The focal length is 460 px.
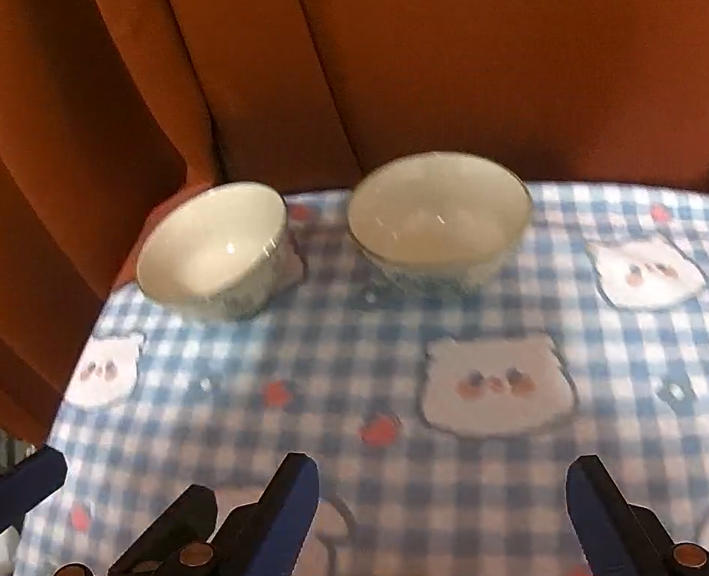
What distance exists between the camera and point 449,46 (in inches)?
12.44

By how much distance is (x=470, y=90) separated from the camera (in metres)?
0.345

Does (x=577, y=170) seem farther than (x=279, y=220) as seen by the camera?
Yes

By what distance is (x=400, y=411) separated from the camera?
28.4 cm

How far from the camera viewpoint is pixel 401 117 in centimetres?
37.7

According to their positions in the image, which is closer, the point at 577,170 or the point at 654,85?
the point at 654,85

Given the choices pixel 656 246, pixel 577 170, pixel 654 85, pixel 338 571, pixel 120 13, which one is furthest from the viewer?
pixel 577 170

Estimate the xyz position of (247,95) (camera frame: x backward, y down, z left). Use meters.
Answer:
(-0.353, -0.160, 0.093)

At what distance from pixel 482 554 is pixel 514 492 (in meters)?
0.041

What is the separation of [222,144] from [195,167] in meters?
0.032

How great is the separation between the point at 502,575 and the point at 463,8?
1.220 feet

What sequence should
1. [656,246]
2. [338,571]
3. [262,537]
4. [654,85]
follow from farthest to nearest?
[656,246], [654,85], [338,571], [262,537]

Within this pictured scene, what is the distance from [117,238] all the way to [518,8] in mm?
465

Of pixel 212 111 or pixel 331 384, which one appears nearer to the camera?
pixel 331 384

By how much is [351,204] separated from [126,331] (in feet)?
0.794

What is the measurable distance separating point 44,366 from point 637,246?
0.831 meters

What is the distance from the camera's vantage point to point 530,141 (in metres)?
0.373

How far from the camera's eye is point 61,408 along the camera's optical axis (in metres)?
0.352

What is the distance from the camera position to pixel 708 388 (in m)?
0.239

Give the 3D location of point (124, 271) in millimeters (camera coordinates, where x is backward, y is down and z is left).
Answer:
(-439, -24, 241)

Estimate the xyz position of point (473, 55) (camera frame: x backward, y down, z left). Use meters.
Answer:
(-0.318, -0.184, -0.084)

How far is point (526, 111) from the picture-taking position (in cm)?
34.9

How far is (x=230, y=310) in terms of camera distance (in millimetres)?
315
